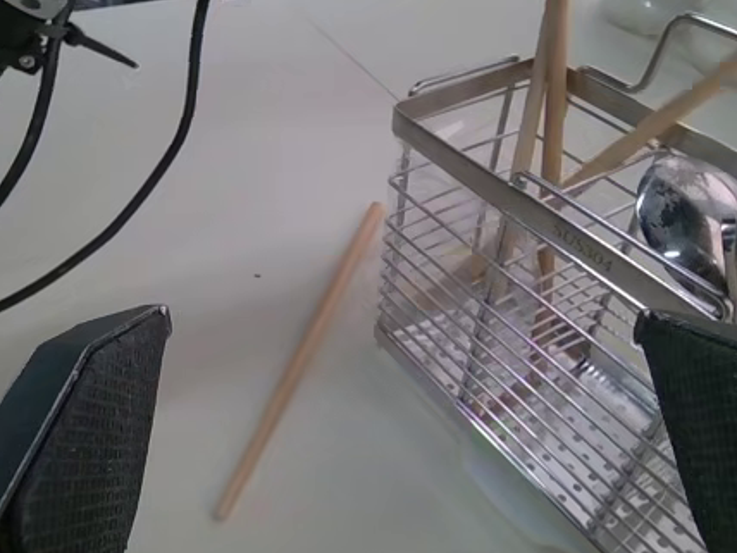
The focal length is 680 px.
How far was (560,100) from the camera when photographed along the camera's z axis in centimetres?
28.3

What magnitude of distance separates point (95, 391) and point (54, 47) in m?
0.218

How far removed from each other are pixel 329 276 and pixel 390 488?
5.49 inches

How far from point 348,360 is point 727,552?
27.2cm

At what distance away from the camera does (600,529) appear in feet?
0.921

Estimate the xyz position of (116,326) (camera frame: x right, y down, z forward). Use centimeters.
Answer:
(-3.1, 0.6, 8.1)

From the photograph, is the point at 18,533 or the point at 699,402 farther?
the point at 699,402

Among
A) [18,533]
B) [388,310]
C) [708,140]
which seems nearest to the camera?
[18,533]

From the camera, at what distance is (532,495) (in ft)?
0.991

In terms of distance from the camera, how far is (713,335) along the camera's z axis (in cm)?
8.9

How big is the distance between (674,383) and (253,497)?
227 millimetres

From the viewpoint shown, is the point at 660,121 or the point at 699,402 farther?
the point at 660,121

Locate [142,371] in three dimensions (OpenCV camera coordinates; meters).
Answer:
(-0.030, 0.013, 0.088)

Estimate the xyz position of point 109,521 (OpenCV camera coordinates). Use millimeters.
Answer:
(-29, 27, 73)

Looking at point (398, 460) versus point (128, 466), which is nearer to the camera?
point (128, 466)

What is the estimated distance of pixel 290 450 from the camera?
0.307 m

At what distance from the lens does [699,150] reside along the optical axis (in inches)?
9.71

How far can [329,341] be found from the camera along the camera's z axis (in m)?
0.359

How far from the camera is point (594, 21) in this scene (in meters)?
0.724

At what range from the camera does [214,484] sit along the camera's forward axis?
0.290 meters

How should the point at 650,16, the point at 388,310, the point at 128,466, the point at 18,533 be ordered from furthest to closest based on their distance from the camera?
the point at 650,16 → the point at 388,310 → the point at 128,466 → the point at 18,533

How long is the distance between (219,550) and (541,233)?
0.175 metres

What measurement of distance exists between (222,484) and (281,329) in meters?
0.096
